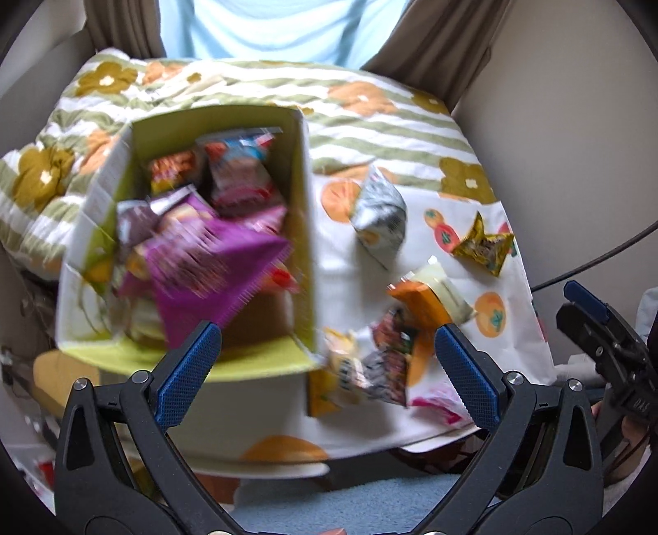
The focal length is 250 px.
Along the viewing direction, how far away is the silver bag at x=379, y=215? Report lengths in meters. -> 0.298 m.
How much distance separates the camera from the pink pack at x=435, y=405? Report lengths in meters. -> 0.260 m.
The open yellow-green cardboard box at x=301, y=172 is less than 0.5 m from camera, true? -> Yes.
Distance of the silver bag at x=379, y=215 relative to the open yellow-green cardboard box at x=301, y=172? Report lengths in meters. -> 0.105 m.
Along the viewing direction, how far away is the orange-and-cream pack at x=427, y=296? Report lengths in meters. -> 0.299 m.
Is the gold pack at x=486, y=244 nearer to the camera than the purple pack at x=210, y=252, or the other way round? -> The purple pack.
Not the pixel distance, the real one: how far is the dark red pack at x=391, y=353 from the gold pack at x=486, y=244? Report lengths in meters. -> 0.264 m.
